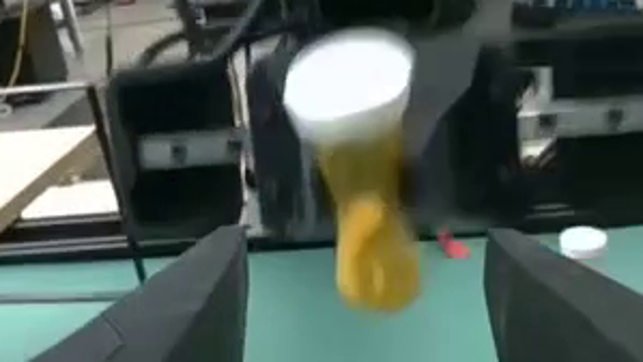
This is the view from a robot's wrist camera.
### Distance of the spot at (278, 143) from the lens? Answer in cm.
About 20.2 centimeters

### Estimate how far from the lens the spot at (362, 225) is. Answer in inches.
About 5.9 inches

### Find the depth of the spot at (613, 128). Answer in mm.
About 213 millimeters

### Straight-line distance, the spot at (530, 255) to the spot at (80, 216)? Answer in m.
About 0.636 meters

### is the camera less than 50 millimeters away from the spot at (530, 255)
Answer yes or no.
No

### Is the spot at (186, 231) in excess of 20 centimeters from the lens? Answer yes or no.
Yes

